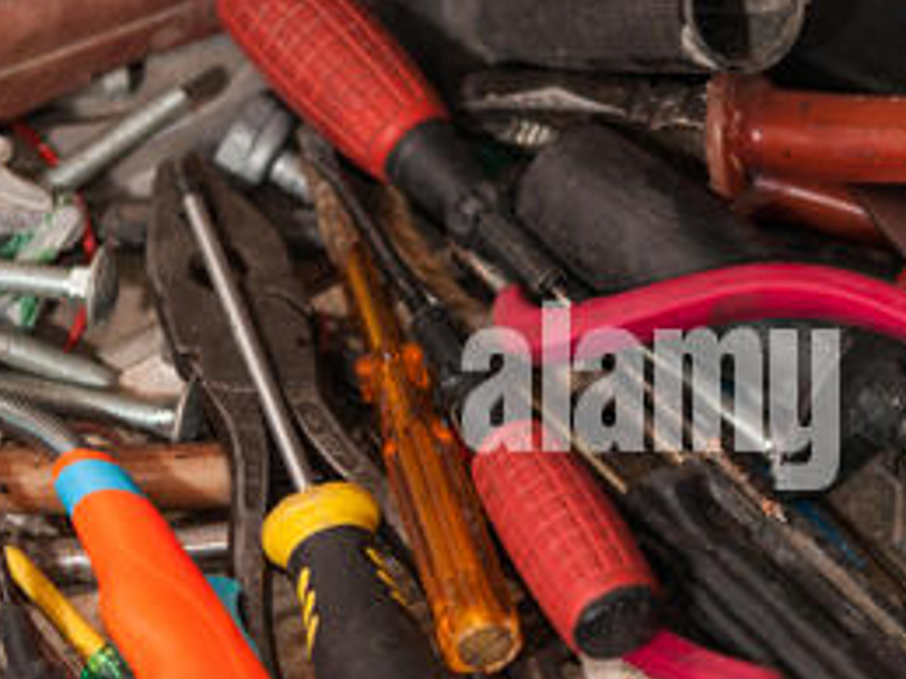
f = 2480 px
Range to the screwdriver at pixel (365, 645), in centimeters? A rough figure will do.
55

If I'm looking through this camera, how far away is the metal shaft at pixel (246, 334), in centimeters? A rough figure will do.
62

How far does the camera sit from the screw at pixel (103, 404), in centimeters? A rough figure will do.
63

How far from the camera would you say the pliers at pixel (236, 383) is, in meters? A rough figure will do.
0.61

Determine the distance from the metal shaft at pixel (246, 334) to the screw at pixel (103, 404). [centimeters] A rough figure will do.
4

